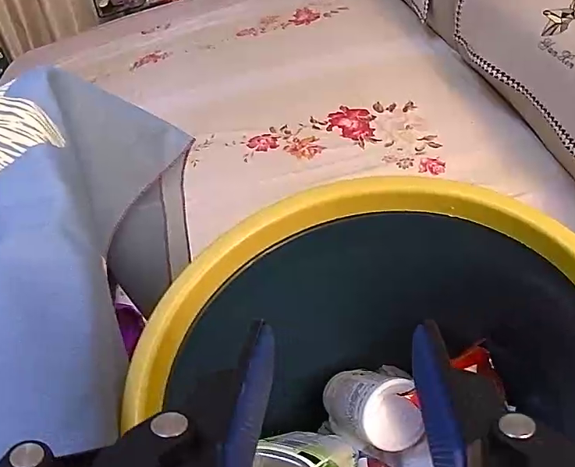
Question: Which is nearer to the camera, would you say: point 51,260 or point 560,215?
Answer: point 51,260

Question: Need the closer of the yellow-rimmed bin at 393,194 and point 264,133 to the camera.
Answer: the yellow-rimmed bin at 393,194

